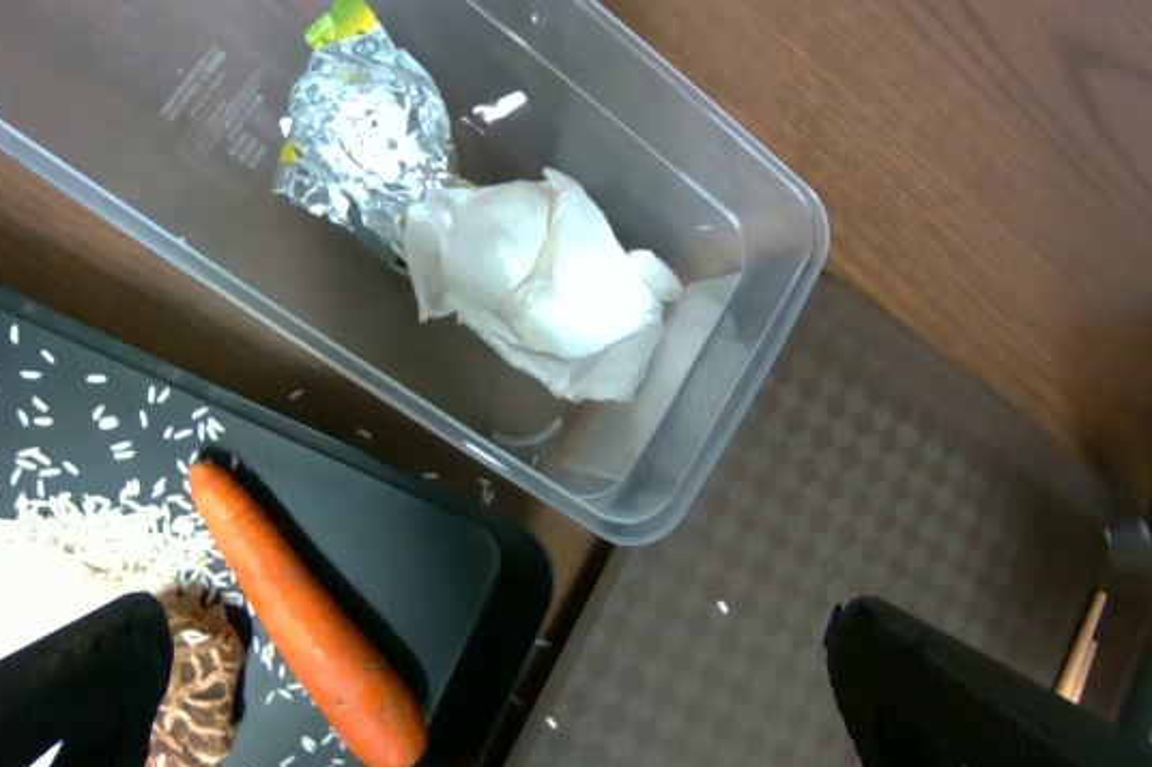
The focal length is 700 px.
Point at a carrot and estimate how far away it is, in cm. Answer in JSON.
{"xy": [364, 699], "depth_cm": 25.2}
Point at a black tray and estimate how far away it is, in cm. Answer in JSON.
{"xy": [394, 538], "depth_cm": 28.3}
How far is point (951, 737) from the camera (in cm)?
7.3
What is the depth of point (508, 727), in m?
0.294
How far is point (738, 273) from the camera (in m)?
0.257
